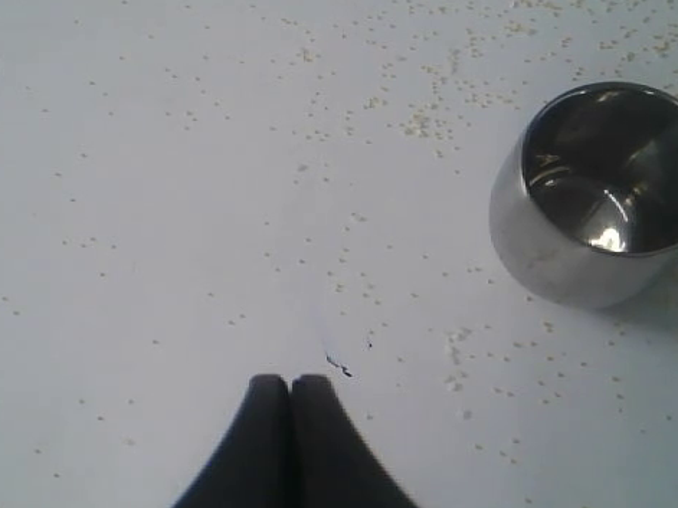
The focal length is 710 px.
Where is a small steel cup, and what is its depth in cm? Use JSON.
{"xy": [612, 183], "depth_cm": 30.3}
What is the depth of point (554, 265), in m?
0.263
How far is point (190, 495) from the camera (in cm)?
8.1
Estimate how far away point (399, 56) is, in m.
0.362
